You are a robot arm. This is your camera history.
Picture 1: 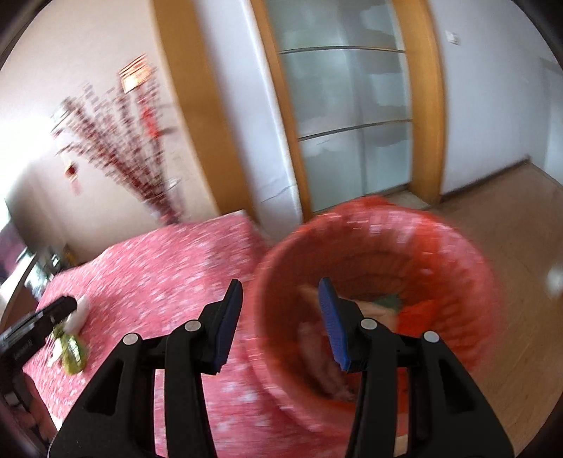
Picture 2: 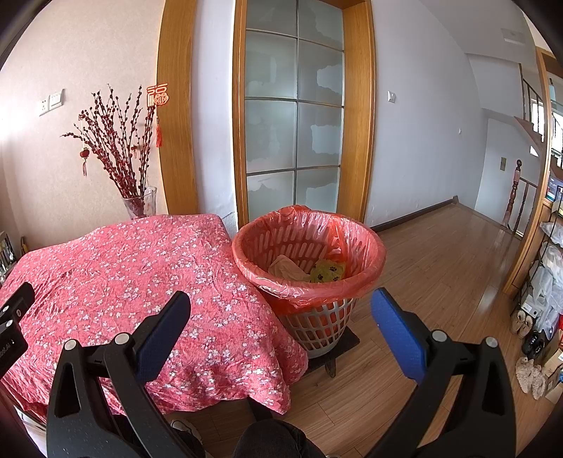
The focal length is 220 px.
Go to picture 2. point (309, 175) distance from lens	1.653 meters
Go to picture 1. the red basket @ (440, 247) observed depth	0.237 meters
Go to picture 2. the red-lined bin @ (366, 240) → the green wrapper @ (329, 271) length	0.120 meters
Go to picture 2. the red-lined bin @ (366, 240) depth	0.428 meters
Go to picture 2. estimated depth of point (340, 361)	0.848 meters
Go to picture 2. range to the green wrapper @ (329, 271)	0.495 meters
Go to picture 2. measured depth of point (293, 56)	1.162 meters
